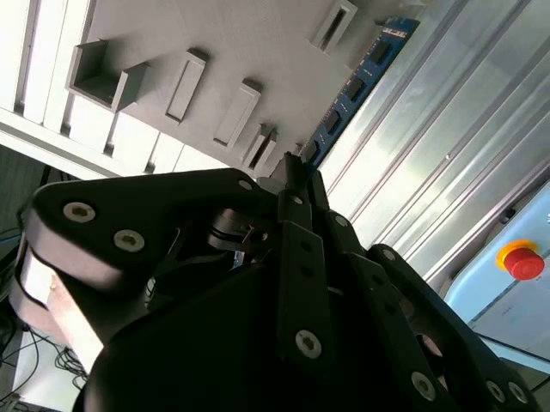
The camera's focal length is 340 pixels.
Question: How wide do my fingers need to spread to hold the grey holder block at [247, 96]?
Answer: The estimated width of the grey holder block at [247, 96] is 0.7 inches.

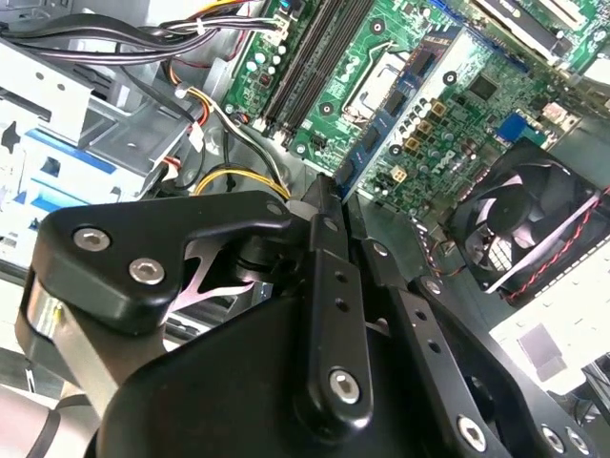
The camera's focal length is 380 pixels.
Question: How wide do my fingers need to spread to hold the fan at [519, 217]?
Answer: The estimated width of the fan at [519, 217] is 3.7 inches.

